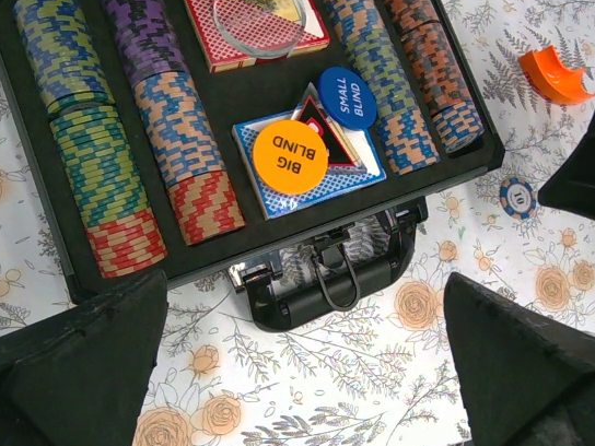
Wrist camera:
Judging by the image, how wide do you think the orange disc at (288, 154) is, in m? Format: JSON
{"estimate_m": 0.048}

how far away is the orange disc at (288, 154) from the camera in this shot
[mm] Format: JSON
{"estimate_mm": 294}

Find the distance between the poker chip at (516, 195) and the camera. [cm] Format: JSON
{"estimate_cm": 44.0}

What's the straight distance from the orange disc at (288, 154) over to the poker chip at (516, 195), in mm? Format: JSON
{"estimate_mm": 255}

